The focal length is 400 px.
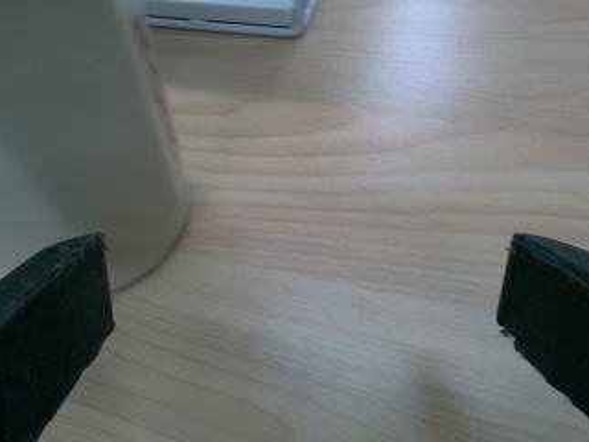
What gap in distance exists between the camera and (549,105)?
177mm

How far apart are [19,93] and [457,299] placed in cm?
12.9

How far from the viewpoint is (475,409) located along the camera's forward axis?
0.365ft

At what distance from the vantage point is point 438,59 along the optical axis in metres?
0.199

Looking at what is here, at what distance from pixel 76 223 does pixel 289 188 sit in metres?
0.079

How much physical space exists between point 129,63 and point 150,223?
0.168 feet

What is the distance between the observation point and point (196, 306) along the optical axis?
0.425 feet

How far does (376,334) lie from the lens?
123mm

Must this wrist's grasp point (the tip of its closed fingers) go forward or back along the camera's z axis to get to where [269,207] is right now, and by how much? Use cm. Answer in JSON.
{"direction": "forward", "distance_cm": 3.9}

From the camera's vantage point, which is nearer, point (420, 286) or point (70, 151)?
point (70, 151)

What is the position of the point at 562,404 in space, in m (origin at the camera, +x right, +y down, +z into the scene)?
(0.072, 0.050, 0.112)

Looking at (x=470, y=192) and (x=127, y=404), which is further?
(x=470, y=192)

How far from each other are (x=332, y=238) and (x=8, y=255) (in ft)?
0.321

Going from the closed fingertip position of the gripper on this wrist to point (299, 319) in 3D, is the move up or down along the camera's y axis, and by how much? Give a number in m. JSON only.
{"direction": "down", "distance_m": 0.025}

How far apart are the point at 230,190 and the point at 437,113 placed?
0.313ft

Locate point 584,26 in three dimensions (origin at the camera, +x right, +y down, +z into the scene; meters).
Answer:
(0.145, -0.098, 0.209)

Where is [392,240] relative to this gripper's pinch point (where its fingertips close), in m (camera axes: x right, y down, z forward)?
(0.032, 0.000, 0.029)

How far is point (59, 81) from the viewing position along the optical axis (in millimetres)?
80

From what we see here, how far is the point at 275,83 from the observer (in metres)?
0.193

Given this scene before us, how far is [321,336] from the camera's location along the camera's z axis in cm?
12.3

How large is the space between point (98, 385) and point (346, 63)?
0.175m

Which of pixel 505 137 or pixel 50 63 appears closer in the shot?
pixel 50 63

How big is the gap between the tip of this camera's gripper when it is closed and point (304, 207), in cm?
4.0

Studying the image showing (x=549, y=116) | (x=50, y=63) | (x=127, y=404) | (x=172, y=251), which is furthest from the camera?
(x=549, y=116)

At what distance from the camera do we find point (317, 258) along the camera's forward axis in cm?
13.8

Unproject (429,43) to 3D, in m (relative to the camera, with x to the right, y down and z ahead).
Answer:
(0.068, -0.090, 0.207)

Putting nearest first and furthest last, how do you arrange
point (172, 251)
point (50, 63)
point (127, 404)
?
point (50, 63) → point (127, 404) → point (172, 251)
